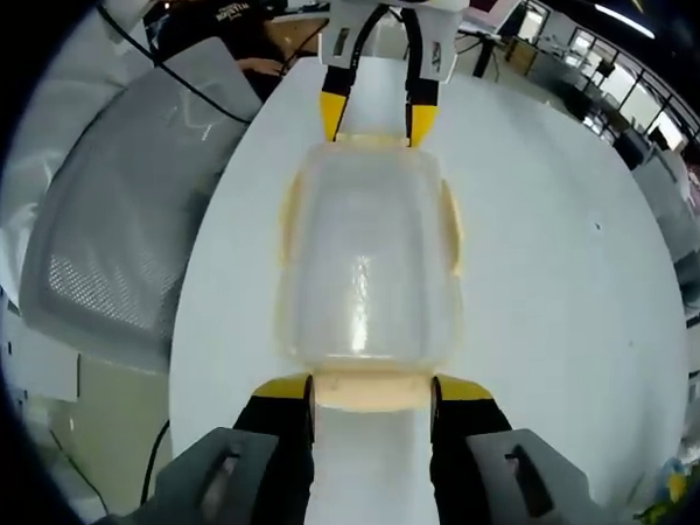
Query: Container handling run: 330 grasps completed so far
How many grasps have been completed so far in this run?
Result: 330 grasps
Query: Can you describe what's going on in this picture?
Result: A fisheye view looks down on a white tabletop where a translucent container with pale yellow edges sits between two sets of gripper fingers, one at the top and one at the bottom. A grey mesh-like object is off to the left, and a person is partly visible in the upper left. The background looks like an indoor workspace with windows and furniture.
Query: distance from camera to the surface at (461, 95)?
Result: ~15.6 inches.
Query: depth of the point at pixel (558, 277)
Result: ~8.7 inches.
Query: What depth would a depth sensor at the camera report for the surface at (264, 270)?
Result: ~8.7 inches.
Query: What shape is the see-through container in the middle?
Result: A rectangle with rounded corners
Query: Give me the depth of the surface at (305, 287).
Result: ~7.4 inches.
